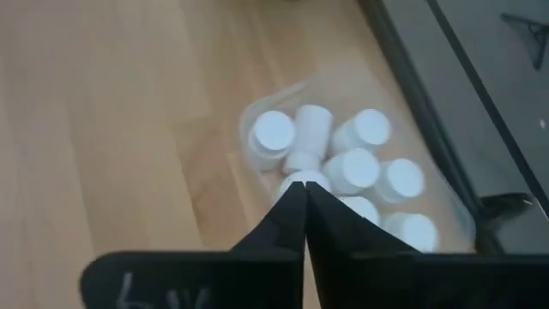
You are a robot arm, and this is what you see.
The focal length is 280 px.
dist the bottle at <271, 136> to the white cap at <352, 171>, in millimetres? 77 millimetres
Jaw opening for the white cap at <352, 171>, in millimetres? 46 millimetres
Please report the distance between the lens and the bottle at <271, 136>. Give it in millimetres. 237 millimetres
